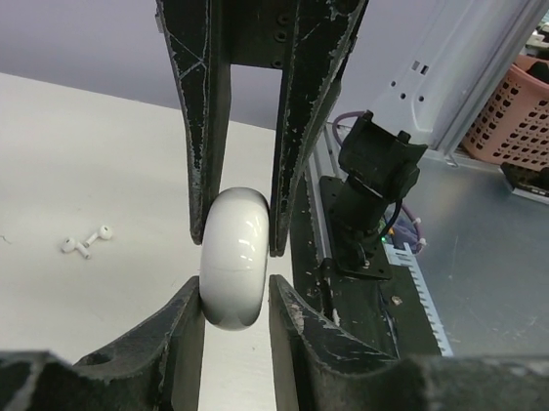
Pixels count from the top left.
1. Give the horizontal offset in the image from the fingertips to the white earbud at pixel (70, 244). [centimetres] Digits only. Use signs: + is right.
-17.1
2. How far forward along the gripper's axis does the white earbud at pixel (70, 244) sit relative to the gripper's fingertips? [centimetres] Digits only.
16.0
